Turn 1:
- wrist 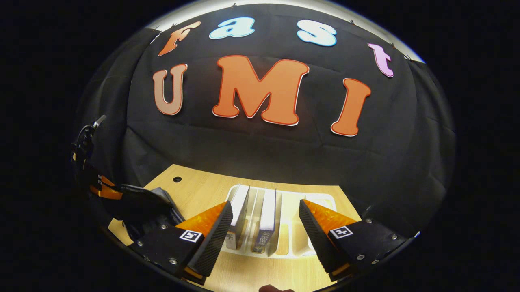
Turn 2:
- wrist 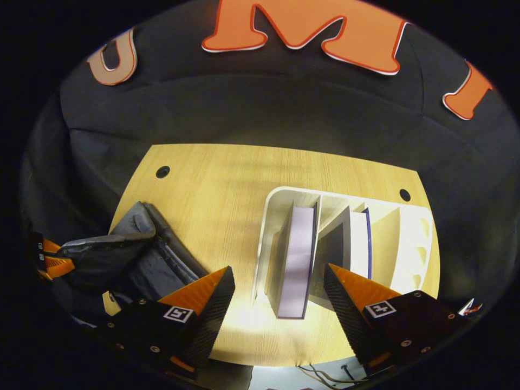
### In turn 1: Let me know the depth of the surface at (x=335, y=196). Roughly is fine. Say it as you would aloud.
five hundred ninety-five millimetres

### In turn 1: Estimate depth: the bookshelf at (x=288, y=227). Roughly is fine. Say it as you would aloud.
four hundred five millimetres

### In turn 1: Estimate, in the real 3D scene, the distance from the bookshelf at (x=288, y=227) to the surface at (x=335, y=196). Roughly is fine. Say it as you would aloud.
three hundred sixty-one millimetres

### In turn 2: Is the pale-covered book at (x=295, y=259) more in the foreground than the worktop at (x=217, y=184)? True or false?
true

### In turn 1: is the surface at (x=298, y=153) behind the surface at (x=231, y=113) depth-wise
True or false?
true

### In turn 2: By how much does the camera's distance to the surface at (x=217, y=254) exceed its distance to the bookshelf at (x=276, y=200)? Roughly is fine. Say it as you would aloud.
ninety-eight millimetres

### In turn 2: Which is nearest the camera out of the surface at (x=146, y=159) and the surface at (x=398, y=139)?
the surface at (x=398, y=139)

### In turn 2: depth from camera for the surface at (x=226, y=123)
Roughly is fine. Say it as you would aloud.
four hundred fifty-seven millimetres

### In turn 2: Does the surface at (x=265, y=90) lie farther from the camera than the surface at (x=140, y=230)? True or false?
false

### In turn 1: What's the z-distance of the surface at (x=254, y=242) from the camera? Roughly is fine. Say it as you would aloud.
three hundred twenty-seven millimetres

